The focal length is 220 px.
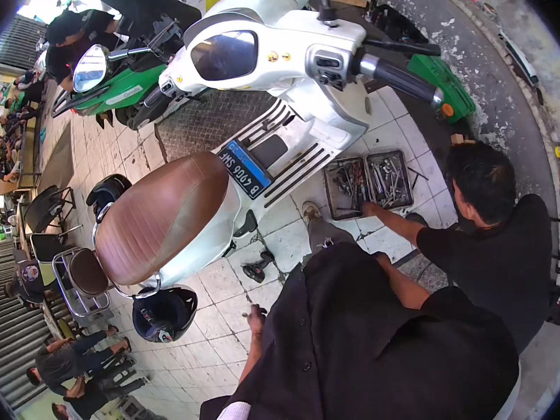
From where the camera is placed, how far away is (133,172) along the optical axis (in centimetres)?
152.6

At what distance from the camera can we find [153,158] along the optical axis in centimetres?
144.7

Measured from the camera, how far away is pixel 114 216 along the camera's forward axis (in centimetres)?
60.8

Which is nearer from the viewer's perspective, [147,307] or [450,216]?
[147,307]

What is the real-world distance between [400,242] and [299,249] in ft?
2.25

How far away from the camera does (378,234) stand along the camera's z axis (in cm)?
129.3

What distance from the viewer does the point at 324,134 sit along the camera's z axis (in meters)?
0.78

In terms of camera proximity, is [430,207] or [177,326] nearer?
[177,326]

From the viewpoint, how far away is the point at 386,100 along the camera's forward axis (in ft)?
3.99

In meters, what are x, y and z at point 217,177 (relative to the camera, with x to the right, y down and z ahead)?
(-0.200, -0.105, 0.663)

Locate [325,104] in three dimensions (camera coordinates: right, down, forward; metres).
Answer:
(0.098, -0.225, 0.411)

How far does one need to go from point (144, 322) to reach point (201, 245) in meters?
0.44

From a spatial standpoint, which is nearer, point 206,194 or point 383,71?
point 383,71

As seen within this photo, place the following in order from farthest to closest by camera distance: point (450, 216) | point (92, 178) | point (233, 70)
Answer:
point (92, 178)
point (450, 216)
point (233, 70)

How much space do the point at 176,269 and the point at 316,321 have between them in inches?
25.99

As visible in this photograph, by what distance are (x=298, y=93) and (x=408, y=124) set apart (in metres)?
1.20

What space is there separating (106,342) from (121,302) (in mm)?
687

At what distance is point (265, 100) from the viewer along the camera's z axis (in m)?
1.35

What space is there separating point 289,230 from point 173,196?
33.60 inches

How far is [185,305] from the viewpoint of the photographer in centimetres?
83.6

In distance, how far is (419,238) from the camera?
72.7 cm

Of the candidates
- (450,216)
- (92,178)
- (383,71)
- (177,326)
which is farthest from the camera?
(92,178)

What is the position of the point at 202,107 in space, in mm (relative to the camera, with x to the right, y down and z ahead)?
(-561, -758, 1376)
